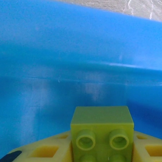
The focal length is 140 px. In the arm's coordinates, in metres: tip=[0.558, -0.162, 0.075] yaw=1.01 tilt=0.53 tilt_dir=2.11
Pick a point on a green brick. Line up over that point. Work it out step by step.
Green brick: pixel (102, 122)
Where the gripper would land: (102, 137)
Error right in the image ≈ -0.006 m
Error up in the image ≈ 0.017 m
Image right, in the arm's axes = (cos(yaw), sin(yaw)) = (cos(1.01), sin(1.01)) = (0.532, 0.847)
Image up, in the arm's axes = (-sin(yaw), cos(yaw)) = (-0.847, 0.532)
Move = error right × image right + error up × image up = -0.006 × (0.532, 0.847) + 0.017 × (-0.847, 0.532) = (-0.018, 0.004) m
Target = tip + move = (0.558, -0.162) + (-0.018, 0.004) = (0.540, -0.158) m
Distance to move = √((-0.018)² + 0.004²) = 0.018 m
Lined up before the move (within 0.02 m)? 0.018 < 0.02, so yes
